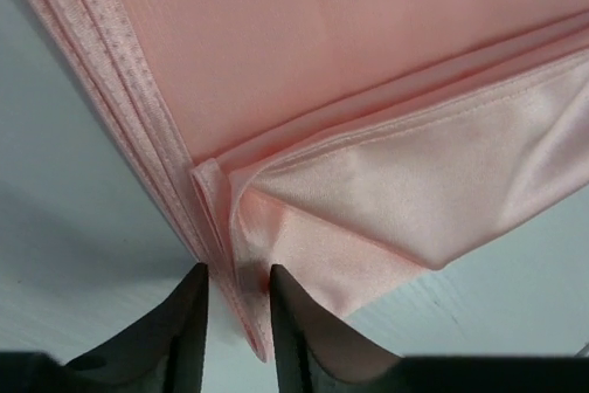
Measured from the fingertips, the cloth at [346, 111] is 2.5 inches away.
